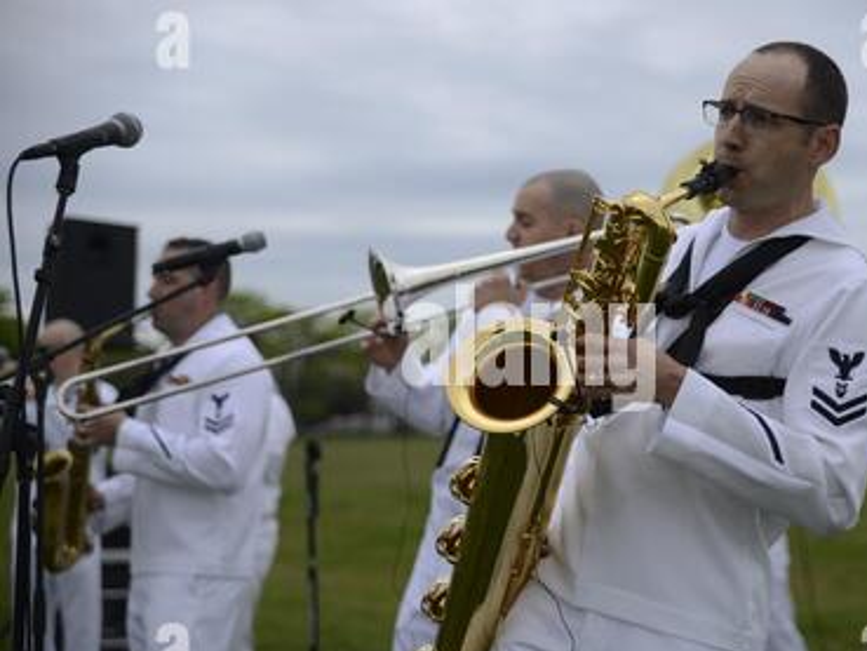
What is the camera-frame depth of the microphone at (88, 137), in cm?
423.0
